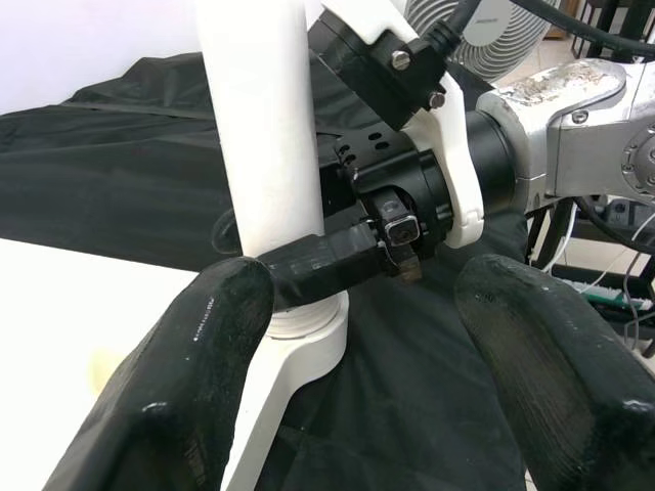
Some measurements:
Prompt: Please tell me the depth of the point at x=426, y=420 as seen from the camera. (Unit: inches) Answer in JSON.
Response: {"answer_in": 7.5}

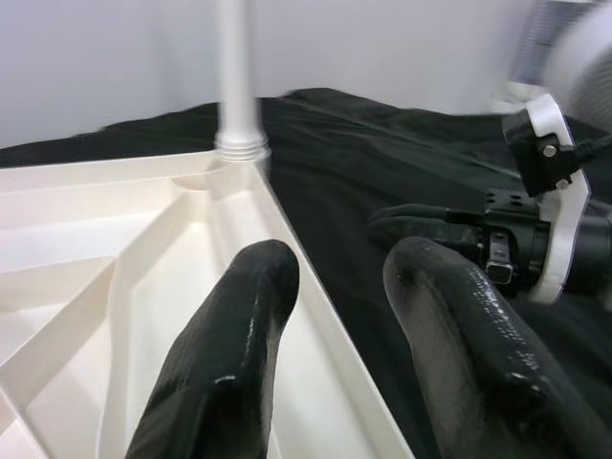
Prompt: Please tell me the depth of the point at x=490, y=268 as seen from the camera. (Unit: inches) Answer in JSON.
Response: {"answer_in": 8.8}

